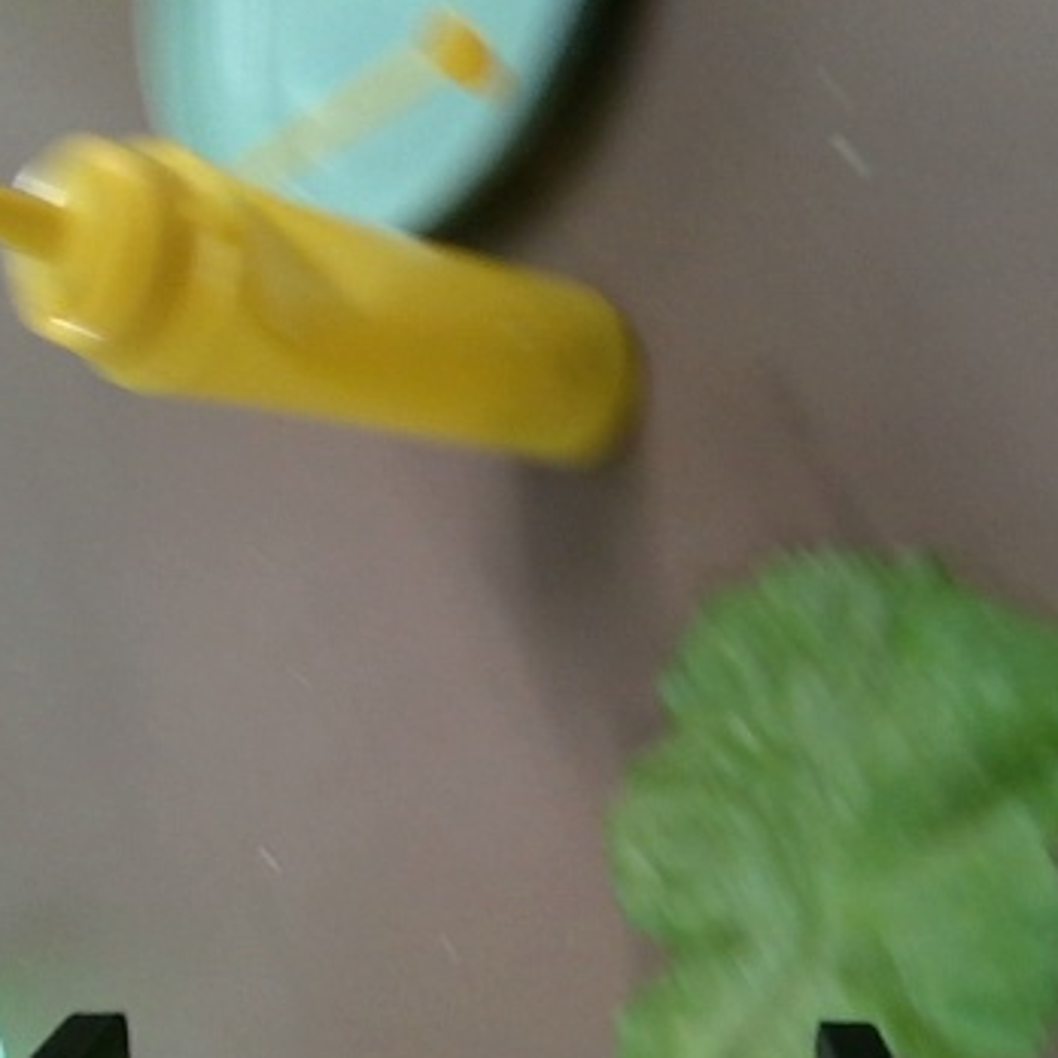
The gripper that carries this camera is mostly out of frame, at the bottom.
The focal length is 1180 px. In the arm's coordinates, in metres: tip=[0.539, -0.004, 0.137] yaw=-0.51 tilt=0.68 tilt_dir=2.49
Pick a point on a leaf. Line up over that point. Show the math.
Leaf: at (840, 834)
Going straight down, the gripper lands at: (860, 871)
Error right in the image ≈ -0.005 m
Error up in the image ≈ 0.007 m
Image right, in the arm's axes = (cos(yaw), sin(yaw)) = (cos(-0.51), sin(-0.51)) = (0.873, -0.488)
Image up, in the arm's axes = (-sin(yaw), cos(yaw)) = (0.488, 0.873)
Move = error right * image right + error up * image up = -0.005 * (0.873, -0.488) + 0.007 * (0.488, 0.873) = (-0.001, 0.009) m
New position = tip + move = (0.539, -0.004) + (-0.001, 0.009) = (0.538, 0.005) m
Length of the move = sqrt((-0.001)^2 + 0.009^2) = 0.009 m
Already lined up (within 0.02 m)? 0.009 < 0.02, so yes
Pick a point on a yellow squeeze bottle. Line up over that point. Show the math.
Yellow squeeze bottle: at (171, 272)
Going straight down, the gripper lands at: (860, 871)
Error right in the image ≈ -0.073 m
Error up in the image ≈ 0.121 m
Image right, in the arm's axes = (cos(yaw), sin(yaw)) = (cos(-0.51), sin(-0.51)) = (0.873, -0.488)
Image up, in the arm's axes = (-sin(yaw), cos(yaw)) = (0.488, 0.873)
Move = error right * image right + error up * image up = -0.073 * (0.873, -0.488) + 0.121 * (0.488, 0.873) = (-0.005, 0.141) m
New position = tip + move = (0.539, -0.004) + (-0.005, 0.141) = (0.534, 0.137) m
Length of the move = sqrt((-0.005)^2 + 0.141^2) = 0.141 m
Already lined up (within 0.02 m)? 0.141 >= 0.02, so no
